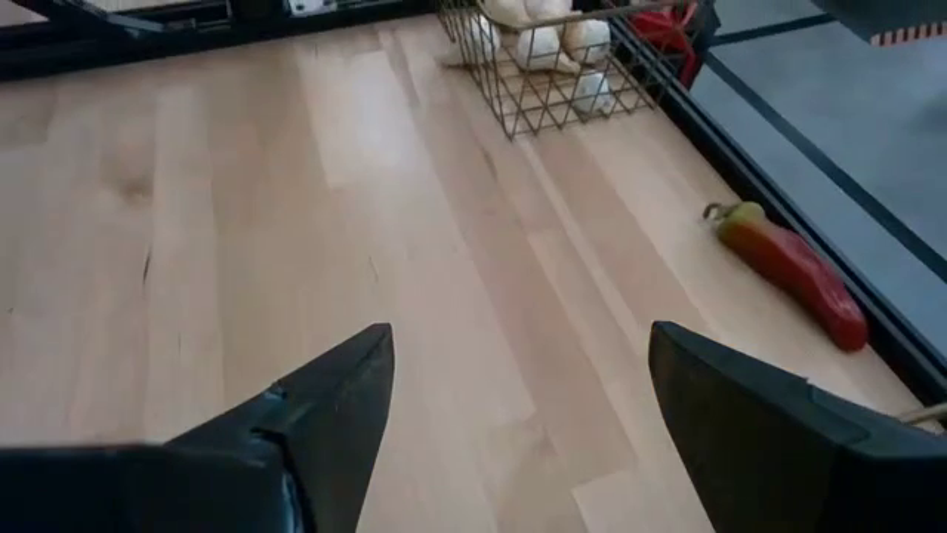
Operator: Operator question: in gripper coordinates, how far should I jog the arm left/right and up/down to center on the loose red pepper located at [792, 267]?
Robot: right: 21.7 cm / down: 6.5 cm
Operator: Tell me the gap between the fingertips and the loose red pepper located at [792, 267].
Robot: about 31.9 cm
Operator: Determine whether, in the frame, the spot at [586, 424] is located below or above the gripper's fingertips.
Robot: below
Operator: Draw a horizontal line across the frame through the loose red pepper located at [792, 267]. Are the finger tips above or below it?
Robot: below
